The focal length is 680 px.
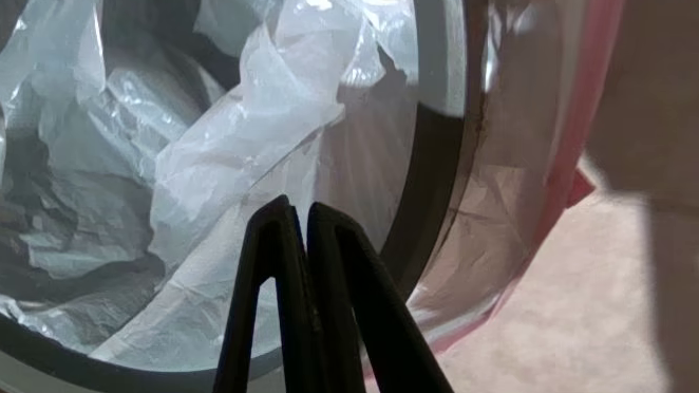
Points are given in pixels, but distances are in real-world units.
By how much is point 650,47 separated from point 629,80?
20 millimetres

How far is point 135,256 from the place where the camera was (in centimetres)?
23.2

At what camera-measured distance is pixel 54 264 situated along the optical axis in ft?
0.780

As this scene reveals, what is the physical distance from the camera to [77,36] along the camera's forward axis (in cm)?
23.0

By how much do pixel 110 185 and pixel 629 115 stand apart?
30.7 centimetres

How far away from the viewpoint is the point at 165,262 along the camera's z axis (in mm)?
228

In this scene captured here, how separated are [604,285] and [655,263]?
0.106ft

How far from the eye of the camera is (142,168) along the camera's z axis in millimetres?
237

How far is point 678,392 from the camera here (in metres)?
0.468

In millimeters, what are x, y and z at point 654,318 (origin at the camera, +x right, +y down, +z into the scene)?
(191, 78, 455)

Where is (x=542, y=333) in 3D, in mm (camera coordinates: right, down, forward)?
(130, 94, 481)

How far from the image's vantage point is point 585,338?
0.473 metres

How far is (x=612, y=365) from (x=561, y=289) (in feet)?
0.210

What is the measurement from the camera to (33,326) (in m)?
0.238

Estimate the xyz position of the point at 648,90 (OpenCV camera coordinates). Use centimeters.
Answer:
(16.5, -5.8, 41.0)

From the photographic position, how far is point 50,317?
237 millimetres

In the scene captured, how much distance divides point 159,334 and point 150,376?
1.5 cm
